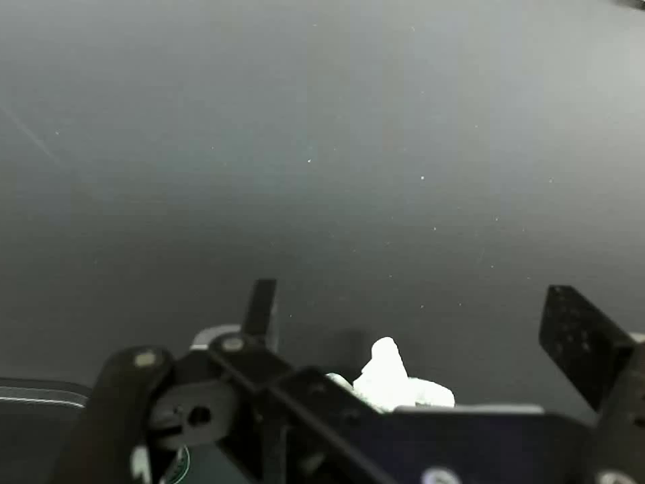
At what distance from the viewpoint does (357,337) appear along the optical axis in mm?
570

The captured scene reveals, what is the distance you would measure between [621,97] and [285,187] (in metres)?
0.366

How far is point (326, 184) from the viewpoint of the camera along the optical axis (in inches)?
20.06

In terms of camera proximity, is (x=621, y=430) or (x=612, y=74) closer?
(x=621, y=430)

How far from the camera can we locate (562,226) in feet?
1.839

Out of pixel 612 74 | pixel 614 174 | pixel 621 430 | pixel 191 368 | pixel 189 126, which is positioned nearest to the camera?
pixel 621 430

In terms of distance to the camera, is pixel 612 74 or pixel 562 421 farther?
pixel 612 74

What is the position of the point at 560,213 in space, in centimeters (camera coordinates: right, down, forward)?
(26.7, -3.2, 55.5)

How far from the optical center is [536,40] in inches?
19.31

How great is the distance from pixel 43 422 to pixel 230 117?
1.274ft

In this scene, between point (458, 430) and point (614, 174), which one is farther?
point (614, 174)

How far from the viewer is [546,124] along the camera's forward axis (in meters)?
0.520

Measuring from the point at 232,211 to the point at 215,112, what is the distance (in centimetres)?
9.9

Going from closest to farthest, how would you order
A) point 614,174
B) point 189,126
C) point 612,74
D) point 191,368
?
point 191,368 < point 189,126 < point 612,74 < point 614,174

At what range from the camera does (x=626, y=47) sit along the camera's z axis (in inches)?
19.88

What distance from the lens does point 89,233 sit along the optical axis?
0.494 meters

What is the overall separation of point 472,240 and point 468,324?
0.339 ft

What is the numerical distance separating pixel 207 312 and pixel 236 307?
3.2 cm

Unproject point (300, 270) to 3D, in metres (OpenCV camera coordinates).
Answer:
(-0.024, 0.031, 0.536)

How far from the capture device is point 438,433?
8.9 cm

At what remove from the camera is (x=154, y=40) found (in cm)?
44.5

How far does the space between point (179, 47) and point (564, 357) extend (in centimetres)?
42.1

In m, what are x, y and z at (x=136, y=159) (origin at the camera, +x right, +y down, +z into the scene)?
(-0.180, -0.080, 0.477)
